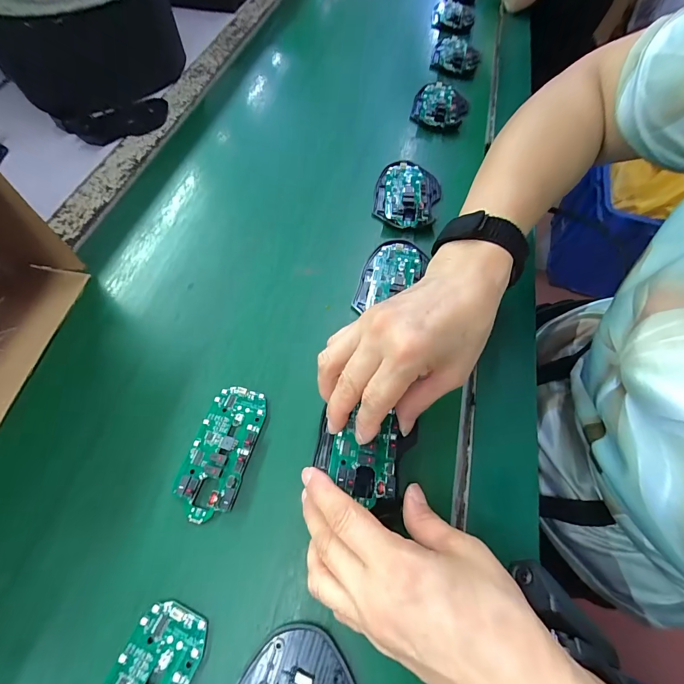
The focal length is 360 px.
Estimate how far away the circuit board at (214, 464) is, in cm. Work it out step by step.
Endpoints: (245, 387), (194, 523)
Physical size ≈ 11.0 cm
Apparent size = √((245 − 194)² + (523 − 387)²) = 145 px
Distance = focal length × physical size ÷ apparent size = 360 × 11.0 ÷ 145 = 27.3 cm
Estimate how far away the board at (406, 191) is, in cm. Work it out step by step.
Endpoints: (406, 160), (406, 230)
Physical size ≈ 8.1 cm
Apparent size = 230 − 160 = 70 px
Distance = focal length × physical size ÷ apparent size = 360 × 8.1 ÷ 70 = 41.7 cm
